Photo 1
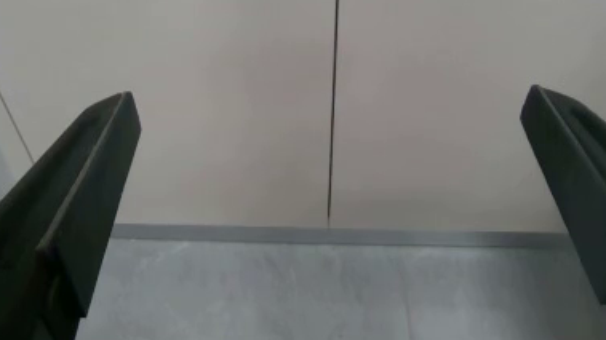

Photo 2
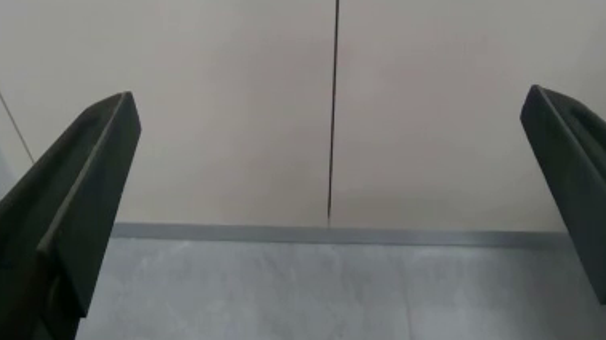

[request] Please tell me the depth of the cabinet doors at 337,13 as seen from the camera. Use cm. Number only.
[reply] 50.7
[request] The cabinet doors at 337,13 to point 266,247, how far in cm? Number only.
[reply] 48.0
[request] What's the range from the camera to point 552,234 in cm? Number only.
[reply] 83.8
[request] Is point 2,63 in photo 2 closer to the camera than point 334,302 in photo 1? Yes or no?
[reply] Yes
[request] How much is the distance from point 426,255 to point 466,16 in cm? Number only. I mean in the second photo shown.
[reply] 46.6
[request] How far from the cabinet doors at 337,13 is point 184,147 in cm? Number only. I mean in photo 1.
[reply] 26.4
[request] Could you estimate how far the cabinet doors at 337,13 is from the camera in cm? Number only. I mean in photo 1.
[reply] 50.6
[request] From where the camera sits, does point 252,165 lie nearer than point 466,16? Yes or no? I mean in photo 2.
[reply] No
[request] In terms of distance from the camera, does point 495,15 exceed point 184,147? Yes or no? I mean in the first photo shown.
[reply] No
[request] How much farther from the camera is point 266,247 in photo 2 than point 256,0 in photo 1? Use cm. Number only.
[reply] 38.8
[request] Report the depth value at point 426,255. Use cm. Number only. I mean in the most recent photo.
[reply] 86.5
